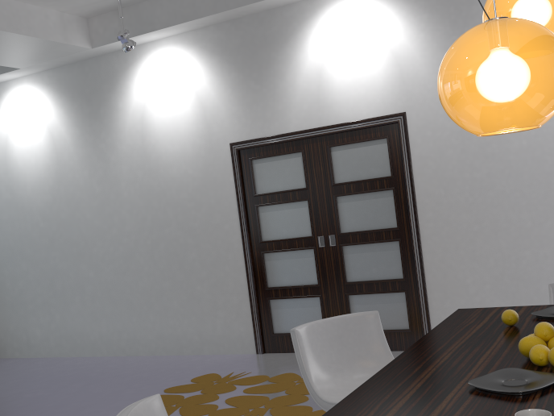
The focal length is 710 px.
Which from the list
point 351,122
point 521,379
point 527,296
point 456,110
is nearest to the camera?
point 456,110

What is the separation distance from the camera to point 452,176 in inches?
234

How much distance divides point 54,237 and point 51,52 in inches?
82.4

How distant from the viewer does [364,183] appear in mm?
6328

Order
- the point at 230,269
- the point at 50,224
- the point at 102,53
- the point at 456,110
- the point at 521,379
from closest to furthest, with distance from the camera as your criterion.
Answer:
1. the point at 456,110
2. the point at 521,379
3. the point at 230,269
4. the point at 102,53
5. the point at 50,224

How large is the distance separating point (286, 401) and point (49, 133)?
4.46 metres

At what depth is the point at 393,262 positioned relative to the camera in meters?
6.26

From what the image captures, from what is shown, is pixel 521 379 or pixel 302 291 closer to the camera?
pixel 521 379

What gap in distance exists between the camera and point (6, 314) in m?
8.48

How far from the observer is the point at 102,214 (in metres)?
7.70

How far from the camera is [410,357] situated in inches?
104

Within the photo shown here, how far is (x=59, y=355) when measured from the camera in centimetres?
812

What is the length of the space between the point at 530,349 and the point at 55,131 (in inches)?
260

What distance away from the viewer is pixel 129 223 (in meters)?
7.54

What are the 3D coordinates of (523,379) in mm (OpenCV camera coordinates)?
(746, 517, 2137)

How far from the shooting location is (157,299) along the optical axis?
7.43 m

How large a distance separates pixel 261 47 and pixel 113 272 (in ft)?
9.46

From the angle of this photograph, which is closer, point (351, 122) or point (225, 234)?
point (351, 122)

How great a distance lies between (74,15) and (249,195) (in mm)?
2465

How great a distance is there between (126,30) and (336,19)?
193 cm

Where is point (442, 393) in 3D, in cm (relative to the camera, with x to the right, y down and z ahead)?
(50, 56, 212)

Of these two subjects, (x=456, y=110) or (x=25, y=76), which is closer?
(x=456, y=110)

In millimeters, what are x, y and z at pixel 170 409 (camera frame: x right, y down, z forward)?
(-792, 1498, 5253)
